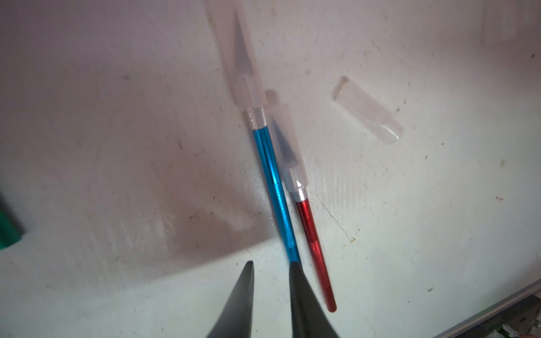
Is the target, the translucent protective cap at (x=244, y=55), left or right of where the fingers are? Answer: left
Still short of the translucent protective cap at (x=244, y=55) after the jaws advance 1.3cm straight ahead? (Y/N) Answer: Y
